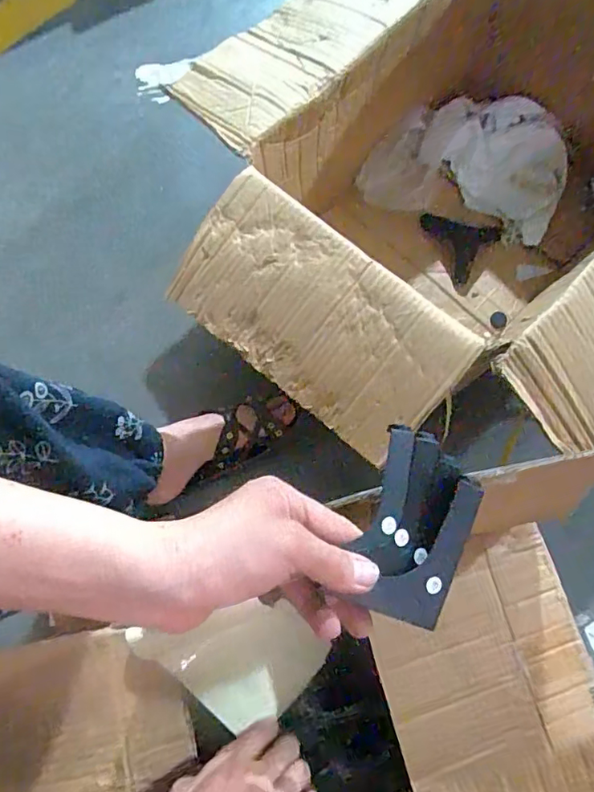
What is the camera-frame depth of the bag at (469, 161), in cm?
85.3
